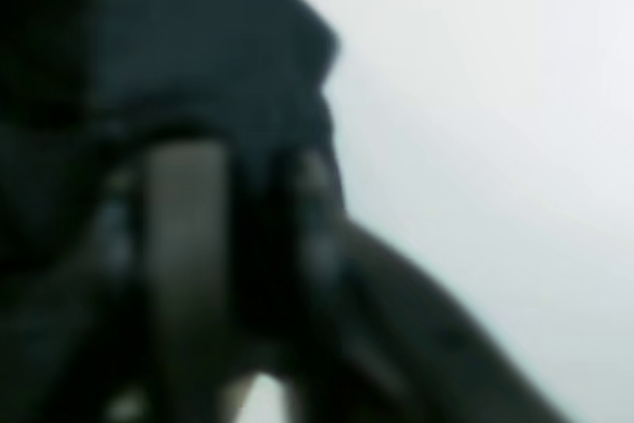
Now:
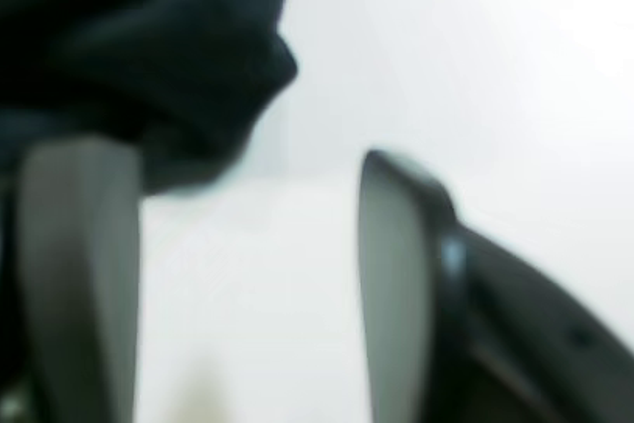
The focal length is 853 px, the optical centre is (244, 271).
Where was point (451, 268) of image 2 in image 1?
on the gripper
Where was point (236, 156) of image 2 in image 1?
hidden
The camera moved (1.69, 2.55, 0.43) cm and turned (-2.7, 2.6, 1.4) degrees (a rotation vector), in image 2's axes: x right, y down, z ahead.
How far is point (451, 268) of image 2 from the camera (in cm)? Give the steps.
In image 1: it moves with the camera, so can't triangulate
Estimated depth ≈ 8.3 cm
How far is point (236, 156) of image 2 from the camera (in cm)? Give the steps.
In image 1: hidden, so can't triangulate
Estimated depth ≈ 16.8 cm
